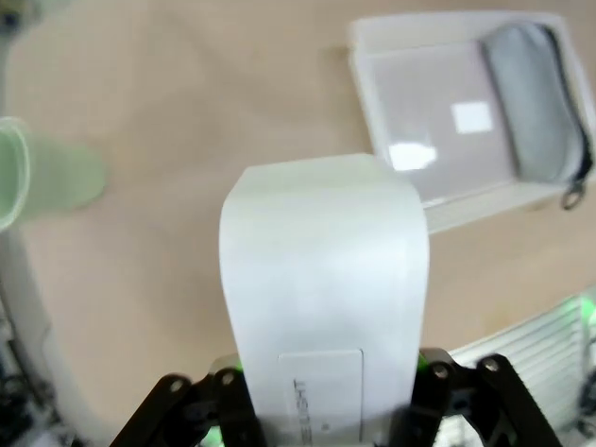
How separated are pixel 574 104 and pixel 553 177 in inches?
3.45

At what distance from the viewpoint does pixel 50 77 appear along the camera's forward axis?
1.144ft

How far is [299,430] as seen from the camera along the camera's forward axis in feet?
0.32

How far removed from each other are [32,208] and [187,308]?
0.21 meters

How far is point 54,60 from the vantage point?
34.6cm

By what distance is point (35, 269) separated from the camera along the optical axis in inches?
14.82

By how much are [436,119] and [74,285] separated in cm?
49.9

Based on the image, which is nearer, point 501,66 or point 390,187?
point 390,187

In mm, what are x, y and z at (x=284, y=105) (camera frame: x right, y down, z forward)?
(-15, -131, 362)

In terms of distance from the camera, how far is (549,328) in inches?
21.70

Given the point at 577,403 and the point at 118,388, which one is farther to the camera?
the point at 577,403

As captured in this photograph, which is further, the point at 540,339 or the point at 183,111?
the point at 540,339

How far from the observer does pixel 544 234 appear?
0.38 meters

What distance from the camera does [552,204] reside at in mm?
380

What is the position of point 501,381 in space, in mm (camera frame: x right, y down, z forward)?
(66, 51, 89)

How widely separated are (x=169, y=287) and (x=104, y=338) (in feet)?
0.43

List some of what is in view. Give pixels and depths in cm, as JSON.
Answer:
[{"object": "clock", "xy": [322, 280], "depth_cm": 8.0}]

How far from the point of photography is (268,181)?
97mm
